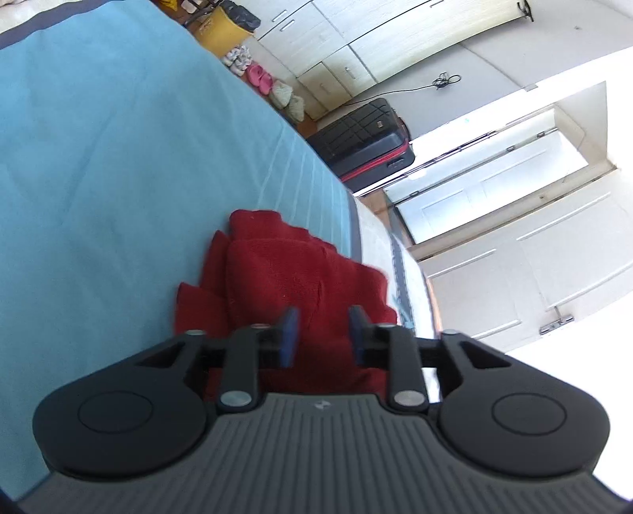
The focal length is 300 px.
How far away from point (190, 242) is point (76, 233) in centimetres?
8.8

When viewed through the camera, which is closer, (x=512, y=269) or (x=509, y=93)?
(x=509, y=93)

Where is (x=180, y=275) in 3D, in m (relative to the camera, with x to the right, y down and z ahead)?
(-0.097, 0.020, 0.182)

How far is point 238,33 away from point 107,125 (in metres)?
1.184

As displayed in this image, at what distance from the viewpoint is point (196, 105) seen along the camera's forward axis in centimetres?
26.5

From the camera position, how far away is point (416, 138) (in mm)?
1317

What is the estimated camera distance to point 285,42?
4.402ft

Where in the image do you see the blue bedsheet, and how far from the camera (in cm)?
(99, 157), 15.6 cm

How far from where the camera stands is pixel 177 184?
21.1cm

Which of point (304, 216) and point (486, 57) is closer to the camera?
point (304, 216)

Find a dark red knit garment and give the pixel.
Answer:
(292,272)

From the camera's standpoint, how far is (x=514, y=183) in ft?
6.608

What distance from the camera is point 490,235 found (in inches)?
73.50

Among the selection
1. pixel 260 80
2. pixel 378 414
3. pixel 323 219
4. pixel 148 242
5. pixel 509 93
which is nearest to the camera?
pixel 378 414

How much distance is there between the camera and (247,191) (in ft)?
0.902

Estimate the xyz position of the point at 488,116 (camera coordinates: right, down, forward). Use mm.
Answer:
(798, -629, 1157)

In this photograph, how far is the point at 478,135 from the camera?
125.0 cm

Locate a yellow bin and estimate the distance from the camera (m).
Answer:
(222,29), 0.968 m

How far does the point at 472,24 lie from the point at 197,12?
5.223 feet

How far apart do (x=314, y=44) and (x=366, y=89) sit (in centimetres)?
47.2
